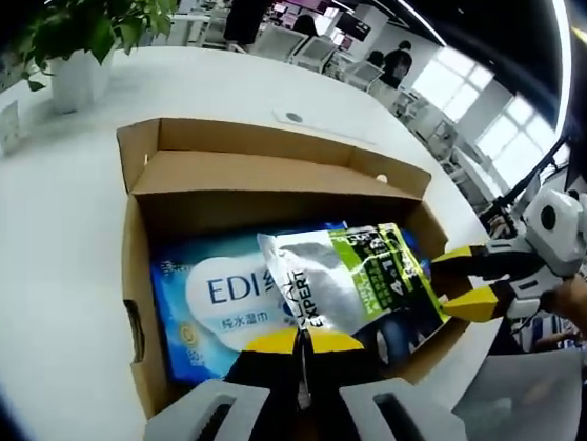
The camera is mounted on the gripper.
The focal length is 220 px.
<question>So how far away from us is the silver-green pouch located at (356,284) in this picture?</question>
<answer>15 centimeters</answer>
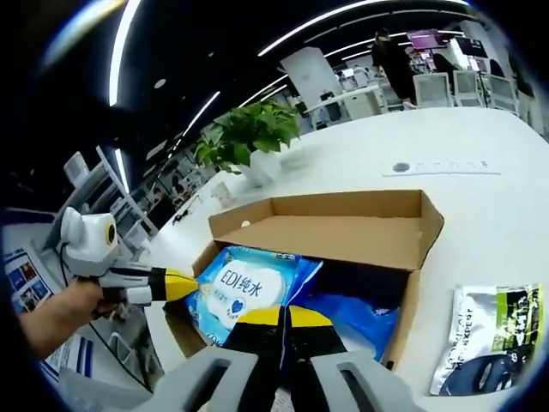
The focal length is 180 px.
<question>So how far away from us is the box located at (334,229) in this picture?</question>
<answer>22 centimeters</answer>
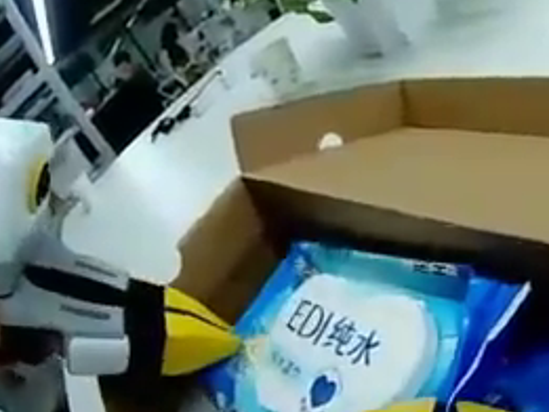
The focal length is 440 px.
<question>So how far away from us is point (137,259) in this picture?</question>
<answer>59 centimeters</answer>
